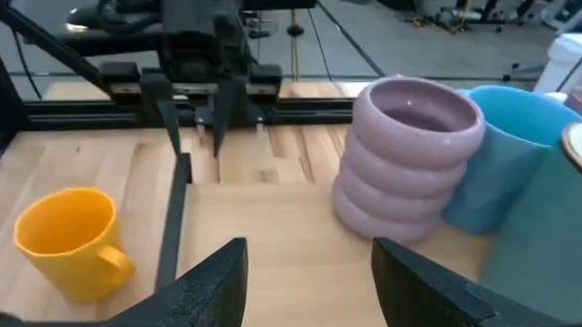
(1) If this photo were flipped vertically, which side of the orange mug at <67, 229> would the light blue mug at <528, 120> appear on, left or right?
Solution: right
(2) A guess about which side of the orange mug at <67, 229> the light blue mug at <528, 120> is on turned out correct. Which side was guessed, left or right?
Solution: right
